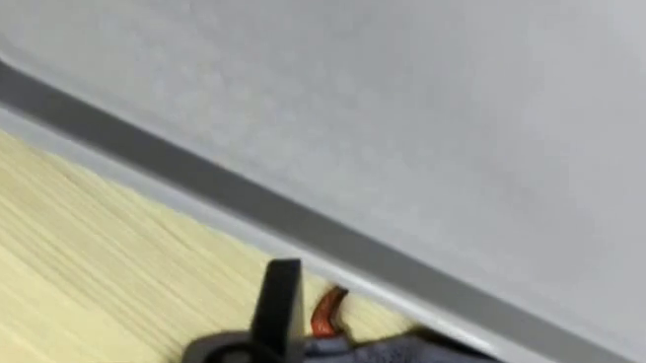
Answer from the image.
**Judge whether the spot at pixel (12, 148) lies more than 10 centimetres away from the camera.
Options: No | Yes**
Yes

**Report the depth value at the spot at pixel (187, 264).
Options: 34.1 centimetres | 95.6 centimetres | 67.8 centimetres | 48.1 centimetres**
34.1 centimetres

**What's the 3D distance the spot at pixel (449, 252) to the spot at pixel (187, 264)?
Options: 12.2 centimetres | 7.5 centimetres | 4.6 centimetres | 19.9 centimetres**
12.2 centimetres

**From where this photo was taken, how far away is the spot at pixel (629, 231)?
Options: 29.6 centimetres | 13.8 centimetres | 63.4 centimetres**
29.6 centimetres

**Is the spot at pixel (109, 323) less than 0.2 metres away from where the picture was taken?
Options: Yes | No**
No

